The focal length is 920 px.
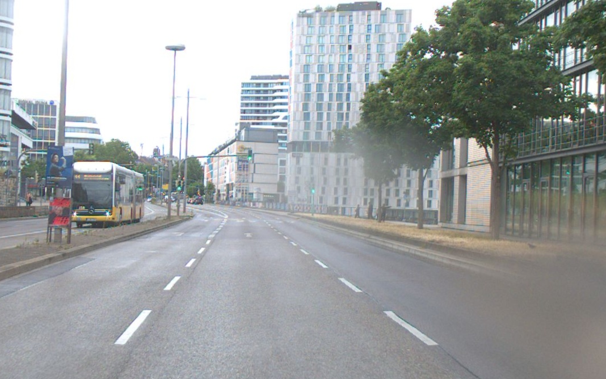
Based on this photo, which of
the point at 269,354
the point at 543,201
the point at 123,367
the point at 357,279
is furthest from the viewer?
the point at 543,201

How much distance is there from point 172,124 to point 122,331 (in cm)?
5661

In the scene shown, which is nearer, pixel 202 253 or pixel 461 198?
pixel 202 253

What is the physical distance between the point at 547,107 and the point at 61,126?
60.7 ft

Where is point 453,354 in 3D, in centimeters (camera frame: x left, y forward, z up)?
(-154, 948, -162)

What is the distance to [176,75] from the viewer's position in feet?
220

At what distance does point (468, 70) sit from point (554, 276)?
16.8 metres

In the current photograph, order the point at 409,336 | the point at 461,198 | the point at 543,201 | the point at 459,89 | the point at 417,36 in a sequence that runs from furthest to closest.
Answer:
the point at 461,198
the point at 543,201
the point at 417,36
the point at 459,89
the point at 409,336

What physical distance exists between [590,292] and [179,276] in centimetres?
855

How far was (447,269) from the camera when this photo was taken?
2403cm

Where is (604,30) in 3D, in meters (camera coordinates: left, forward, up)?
(-7.04, 21.78, 3.54)

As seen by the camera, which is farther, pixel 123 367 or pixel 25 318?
pixel 25 318

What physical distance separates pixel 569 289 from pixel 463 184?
160 feet

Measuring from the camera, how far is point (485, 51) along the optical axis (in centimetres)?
3397

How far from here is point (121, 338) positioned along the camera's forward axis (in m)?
10.4

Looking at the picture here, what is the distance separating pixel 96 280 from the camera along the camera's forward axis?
18.0m

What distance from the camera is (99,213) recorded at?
49.4 metres

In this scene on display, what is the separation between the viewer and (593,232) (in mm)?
43985

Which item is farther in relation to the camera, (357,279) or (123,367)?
(357,279)

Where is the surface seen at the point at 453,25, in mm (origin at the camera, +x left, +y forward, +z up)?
(-5712, 35271, 5951)

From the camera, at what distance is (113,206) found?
162 ft

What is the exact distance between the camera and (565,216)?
147 feet

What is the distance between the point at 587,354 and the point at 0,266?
12.8 m
